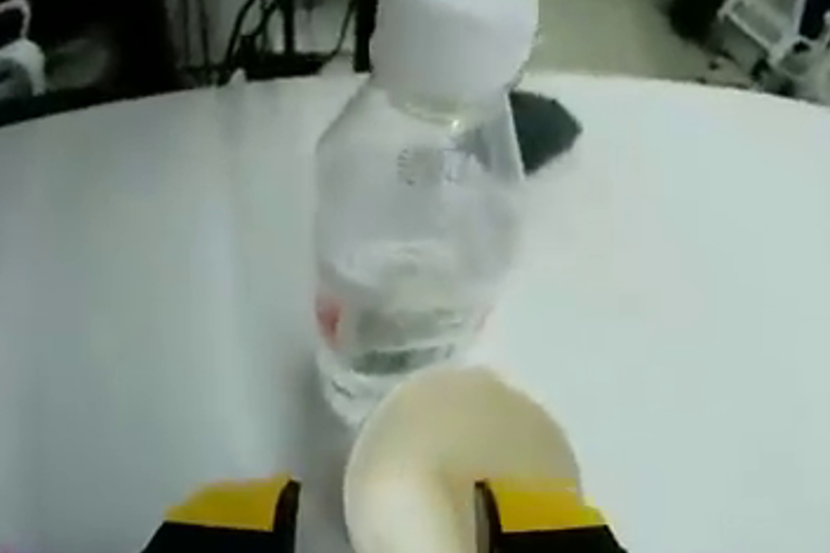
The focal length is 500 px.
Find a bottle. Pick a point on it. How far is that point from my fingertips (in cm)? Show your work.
Where the fingertips would meet: pixel (413, 449), depth: about 12.8 cm
Bottle: pixel (415, 163), depth: about 10.6 cm
Forward = object depth - fingertip depth = 10.6 - 12.8 = -2.2 cm
Right of the fingertips: about -0.2 cm
Down from the fingertips: about -7.3 cm
Distance = sqrt(forward^2 + right^2 + down^2) = sqrt((-2.2)^2 + (-0.2)^2 + (-7.3)^2) = 7.6 cm
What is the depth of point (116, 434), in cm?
19.3
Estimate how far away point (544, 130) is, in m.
0.313
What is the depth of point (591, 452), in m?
0.207
